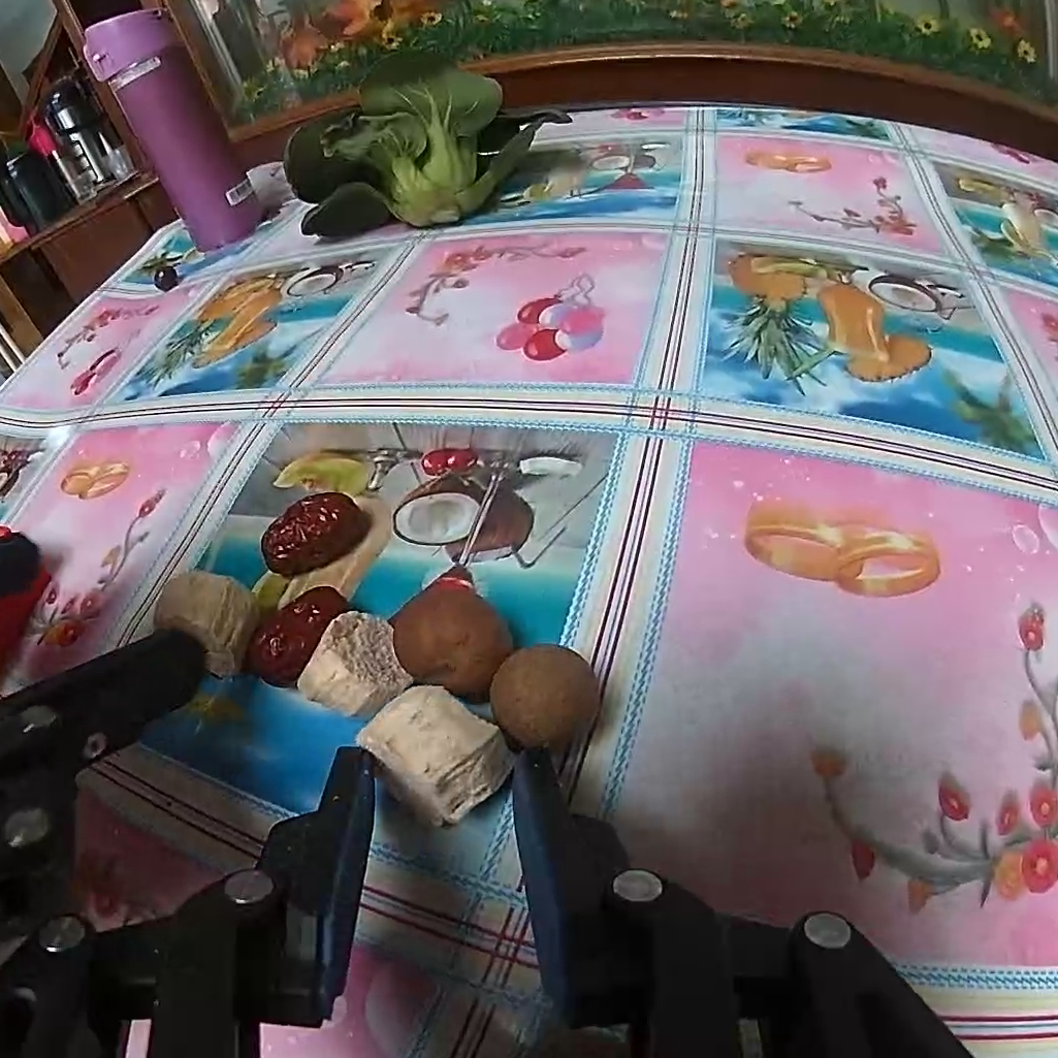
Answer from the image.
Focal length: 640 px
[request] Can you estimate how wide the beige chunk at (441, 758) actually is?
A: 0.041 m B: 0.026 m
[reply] B
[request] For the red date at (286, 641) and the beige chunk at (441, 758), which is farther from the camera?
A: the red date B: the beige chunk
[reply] A
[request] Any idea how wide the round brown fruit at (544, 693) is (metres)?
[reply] 0.022 m.
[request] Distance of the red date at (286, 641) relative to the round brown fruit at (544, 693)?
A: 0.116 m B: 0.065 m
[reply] B
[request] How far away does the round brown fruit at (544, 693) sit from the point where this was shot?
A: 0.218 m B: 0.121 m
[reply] B
